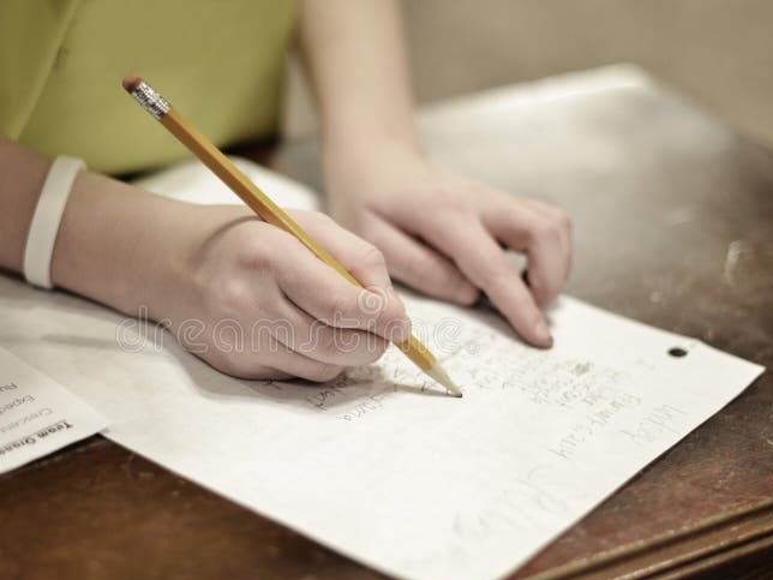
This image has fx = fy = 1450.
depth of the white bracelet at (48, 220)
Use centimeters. Roughly 55 cm
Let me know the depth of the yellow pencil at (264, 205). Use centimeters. Roughly 51 cm
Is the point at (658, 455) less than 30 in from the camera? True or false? True
